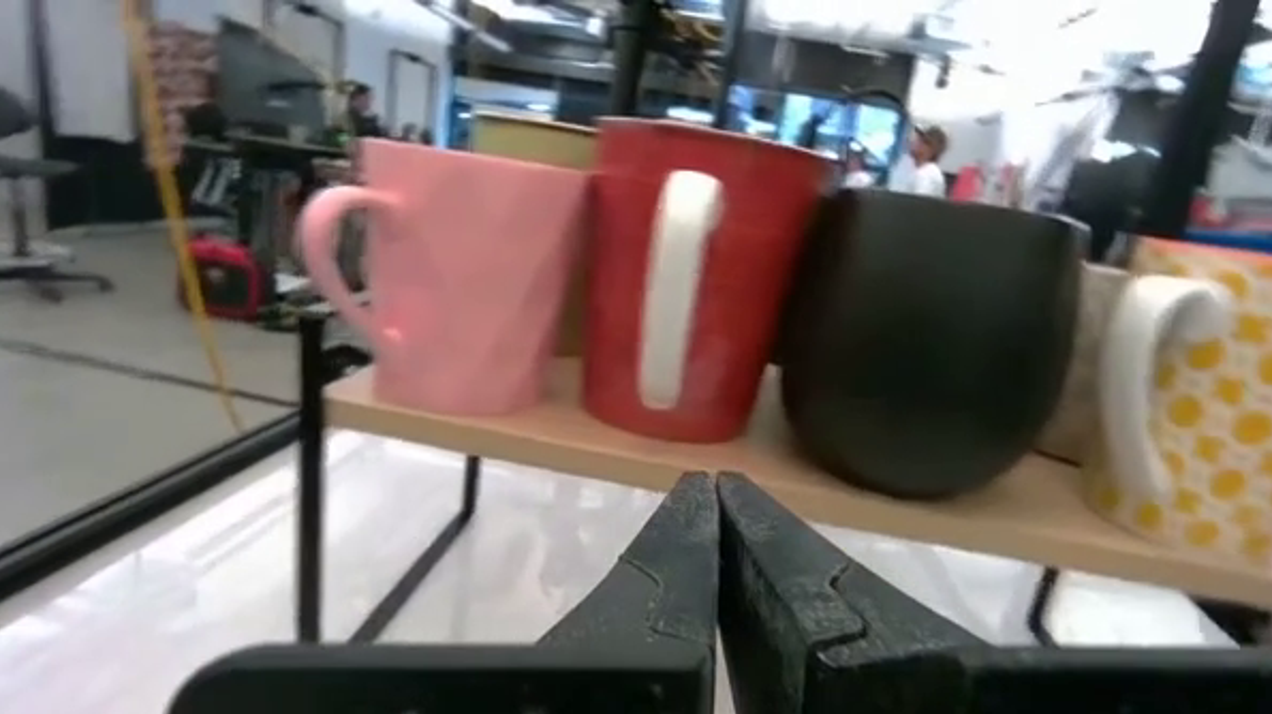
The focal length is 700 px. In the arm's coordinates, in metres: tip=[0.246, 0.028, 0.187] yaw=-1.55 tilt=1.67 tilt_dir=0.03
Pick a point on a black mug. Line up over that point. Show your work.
Black mug: at (931, 345)
Going straight down, the gripper lands: below the picture
Offset right in the picture: about 0.085 m
Offset up in the picture: about 0.130 m
Picture right, in the arm's axes = (cos(yaw), sin(yaw)) = (cos(-1.55), sin(-1.55)) = (0.021, -1.000)
Picture up, in the arm's axes = (-sin(yaw), cos(yaw)) = (1.000, 0.021)
Move = offset right * picture right + offset up * picture up = 0.085 * (0.021, -1.000) + 0.130 * (1.000, 0.021) = (0.132, -0.082) m
Goal = tip + move = (0.246, 0.028) + (0.132, -0.082) = (0.378, -0.054) m
Length of the move = sqrt(0.132^2 + (-0.082)^2) = 0.155 m
Lined up before moving (within 0.02 m)? 0.155 >= 0.02, so no
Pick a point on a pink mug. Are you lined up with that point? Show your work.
Pink mug: at (460, 266)
Going straight down, the gripper lands: below the picture
Offset right in the picture: about -0.085 m
Offset up in the picture: about 0.163 m
Picture right, in the arm's axes = (cos(yaw), sin(yaw)) = (cos(-1.55), sin(-1.55)) = (0.021, -1.000)
Picture up, in the arm's axes = (-sin(yaw), cos(yaw)) = (1.000, 0.021)
Move = offset right * picture right + offset up * picture up = -0.085 * (0.021, -1.000) + 0.163 * (1.000, 0.021) = (0.161, 0.088) m
Goal = tip + move = (0.246, 0.028) + (0.161, 0.088) = (0.407, 0.116) m
Length of the move = sqrt(0.161^2 + 0.088^2) = 0.183 m
Lined up (within 0.02 m)? 0.183 >= 0.02, so no
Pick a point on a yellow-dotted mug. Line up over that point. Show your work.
Yellow-dotted mug: at (1219, 385)
Going straight down, the gripper lands: below the picture
Offset right in the picture: about 0.188 m
Offset up in the picture: about 0.129 m
Picture right, in the arm's axes = (cos(yaw), sin(yaw)) = (cos(-1.55), sin(-1.55)) = (0.021, -1.000)
Picture up, in the arm's axes = (-sin(yaw), cos(yaw)) = (1.000, 0.021)
Move = offset right * picture right + offset up * picture up = 0.188 * (0.021, -1.000) + 0.129 * (1.000, 0.021) = (0.133, -0.185) m
Goal = tip + move = (0.246, 0.028) + (0.133, -0.185) = (0.379, -0.157) m
Length of the move = sqrt(0.133^2 + (-0.185)^2) = 0.228 m
Lined up before moving (within 0.02 m)? 0.228 >= 0.02, so no
